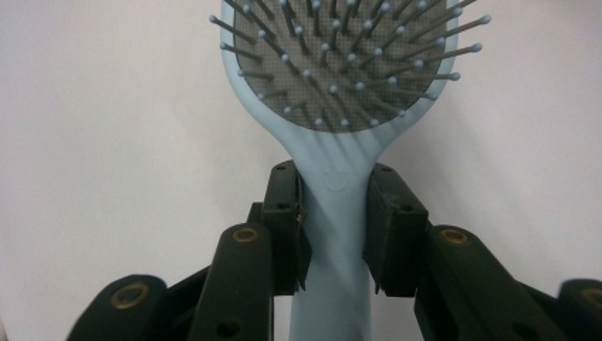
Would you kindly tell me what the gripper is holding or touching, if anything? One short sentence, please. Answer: The gripper is holding a light blue hairbrush by its handle.
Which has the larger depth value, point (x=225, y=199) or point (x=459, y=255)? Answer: point (x=225, y=199)
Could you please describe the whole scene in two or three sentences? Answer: A light blue hairbrush with a grey cushion and ball-tipped bristles is seen against a plain, pale background. Two dark gripper jaws with brass-coloured pivots reach in from the bottom of the view, one on each side of the brush's handle. The top of the brush head and the lower end of the handle are cut off by the edges of the photo.
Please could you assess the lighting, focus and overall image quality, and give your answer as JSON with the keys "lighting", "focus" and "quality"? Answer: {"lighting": "soft indoor light with faint shadows on the pale background", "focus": "slightly soft, but the main shapes are clear", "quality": "modest, with some graininess"}
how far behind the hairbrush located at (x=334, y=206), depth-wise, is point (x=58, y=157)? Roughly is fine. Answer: around 7 centimetres
